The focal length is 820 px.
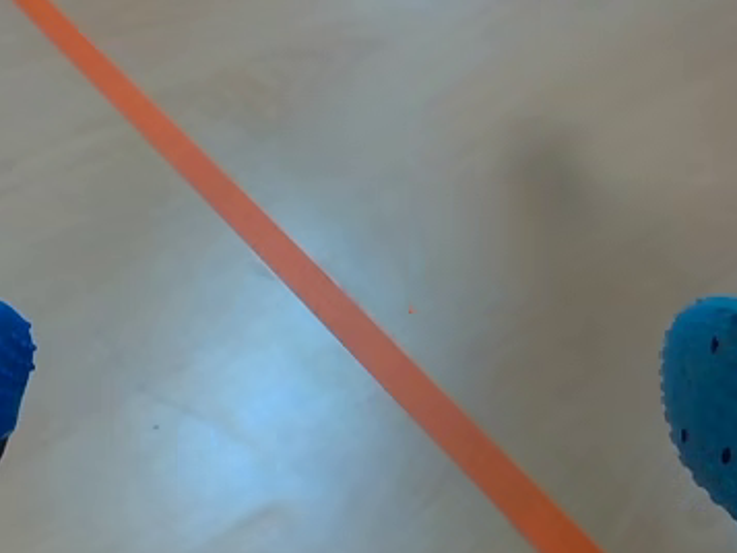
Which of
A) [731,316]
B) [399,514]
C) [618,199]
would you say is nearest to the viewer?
[731,316]

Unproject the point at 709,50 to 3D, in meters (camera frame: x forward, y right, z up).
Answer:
(0.554, 0.220, 0.147)

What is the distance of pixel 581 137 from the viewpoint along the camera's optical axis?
1.584 ft

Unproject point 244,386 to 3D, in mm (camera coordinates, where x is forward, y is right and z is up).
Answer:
(350, -54, -48)

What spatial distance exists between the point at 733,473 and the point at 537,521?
0.240 metres

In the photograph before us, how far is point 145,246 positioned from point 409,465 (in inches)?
6.59

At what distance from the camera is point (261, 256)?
15.65 inches

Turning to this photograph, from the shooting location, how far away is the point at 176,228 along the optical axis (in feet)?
1.322

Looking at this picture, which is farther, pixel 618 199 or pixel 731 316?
pixel 618 199

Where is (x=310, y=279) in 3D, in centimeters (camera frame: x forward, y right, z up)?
(39.2, -2.9, -0.2)

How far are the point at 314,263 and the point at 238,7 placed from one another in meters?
0.222

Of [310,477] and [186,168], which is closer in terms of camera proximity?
[310,477]

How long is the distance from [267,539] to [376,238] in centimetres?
16.6

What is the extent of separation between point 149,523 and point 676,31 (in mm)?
465

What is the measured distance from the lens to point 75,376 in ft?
1.126

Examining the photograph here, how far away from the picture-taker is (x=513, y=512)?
329 mm

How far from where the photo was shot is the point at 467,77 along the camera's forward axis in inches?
19.99

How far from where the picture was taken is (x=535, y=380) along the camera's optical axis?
37.1cm

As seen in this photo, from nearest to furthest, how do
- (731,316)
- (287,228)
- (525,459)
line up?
(731,316) → (525,459) → (287,228)

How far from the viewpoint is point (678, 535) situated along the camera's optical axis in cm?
33.2

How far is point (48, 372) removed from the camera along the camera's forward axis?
34.2cm

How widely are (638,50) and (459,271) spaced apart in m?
0.238

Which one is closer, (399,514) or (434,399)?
(399,514)
